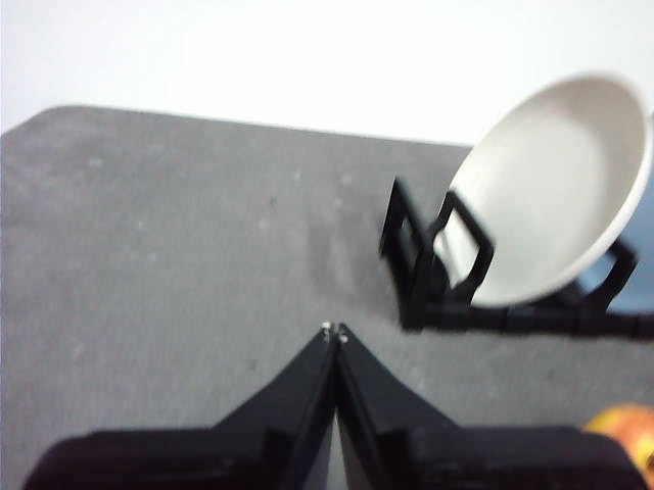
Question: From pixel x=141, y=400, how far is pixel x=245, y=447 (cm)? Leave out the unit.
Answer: 25.8

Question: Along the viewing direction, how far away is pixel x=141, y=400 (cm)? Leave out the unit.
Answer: 28.0

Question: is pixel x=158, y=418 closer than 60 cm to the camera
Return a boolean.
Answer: true

